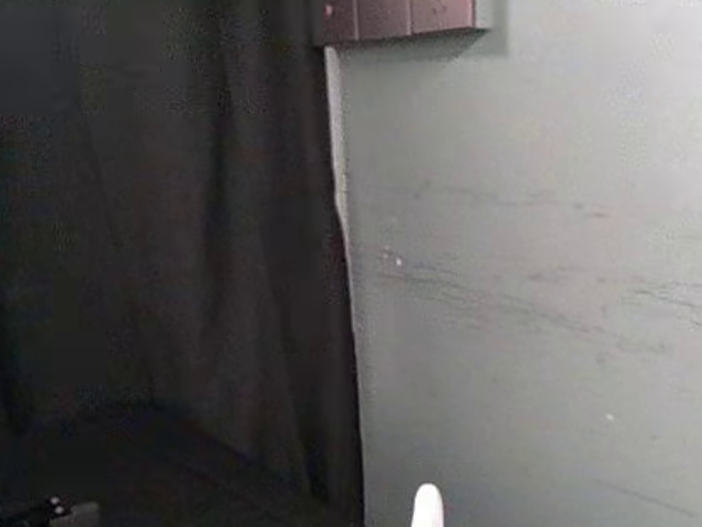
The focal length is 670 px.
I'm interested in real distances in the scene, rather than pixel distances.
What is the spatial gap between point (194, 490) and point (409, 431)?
379 mm

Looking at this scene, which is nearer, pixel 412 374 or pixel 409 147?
pixel 409 147

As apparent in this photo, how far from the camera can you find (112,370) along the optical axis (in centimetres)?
95.0

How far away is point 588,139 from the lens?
0.713 meters

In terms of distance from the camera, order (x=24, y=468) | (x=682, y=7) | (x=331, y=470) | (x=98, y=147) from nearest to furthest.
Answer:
(x=682, y=7) → (x=24, y=468) → (x=98, y=147) → (x=331, y=470)

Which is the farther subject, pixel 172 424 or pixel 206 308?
pixel 206 308

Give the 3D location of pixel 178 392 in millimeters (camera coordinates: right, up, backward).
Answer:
(-258, -194, -992)

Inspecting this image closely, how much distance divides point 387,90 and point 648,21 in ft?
1.140

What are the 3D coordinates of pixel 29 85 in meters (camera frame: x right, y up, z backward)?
(-0.384, 0.212, -0.818)

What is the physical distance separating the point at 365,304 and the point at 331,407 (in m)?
0.171

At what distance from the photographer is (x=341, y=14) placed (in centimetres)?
87.5

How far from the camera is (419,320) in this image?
942 mm

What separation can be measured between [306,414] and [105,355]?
313 millimetres

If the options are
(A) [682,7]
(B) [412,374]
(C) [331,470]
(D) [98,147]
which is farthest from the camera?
(C) [331,470]

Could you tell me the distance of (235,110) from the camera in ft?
3.036

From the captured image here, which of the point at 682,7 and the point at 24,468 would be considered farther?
the point at 24,468

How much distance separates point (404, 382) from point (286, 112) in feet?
1.397

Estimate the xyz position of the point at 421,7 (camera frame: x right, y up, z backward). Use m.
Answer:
(0.082, 0.295, -0.784)

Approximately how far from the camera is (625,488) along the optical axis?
76.2 cm

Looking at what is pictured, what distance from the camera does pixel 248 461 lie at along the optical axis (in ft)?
2.553

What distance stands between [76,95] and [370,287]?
469 mm

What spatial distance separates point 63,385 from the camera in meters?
0.918

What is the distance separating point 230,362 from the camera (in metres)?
1.006
